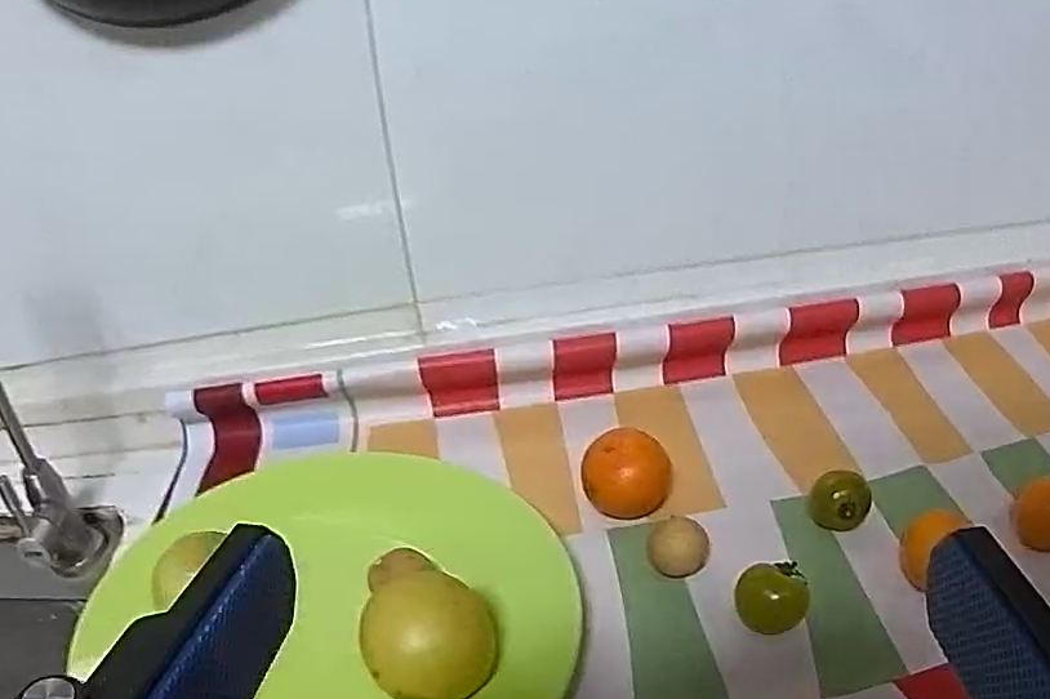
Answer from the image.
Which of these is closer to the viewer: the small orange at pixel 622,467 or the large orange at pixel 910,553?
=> large orange
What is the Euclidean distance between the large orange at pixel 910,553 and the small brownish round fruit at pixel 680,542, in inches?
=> 4
